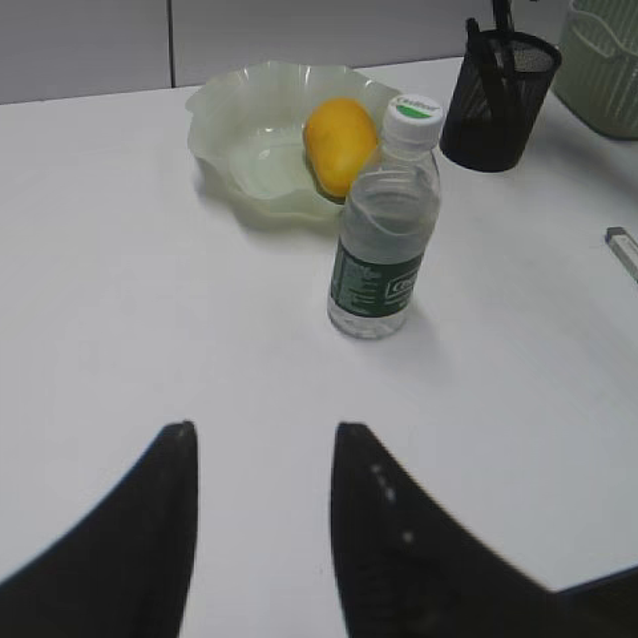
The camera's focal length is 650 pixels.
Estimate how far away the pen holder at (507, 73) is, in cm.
56.8
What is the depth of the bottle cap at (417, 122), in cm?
35.4
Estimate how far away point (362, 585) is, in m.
0.093
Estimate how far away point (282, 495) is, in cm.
37.9
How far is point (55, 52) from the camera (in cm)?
64.0
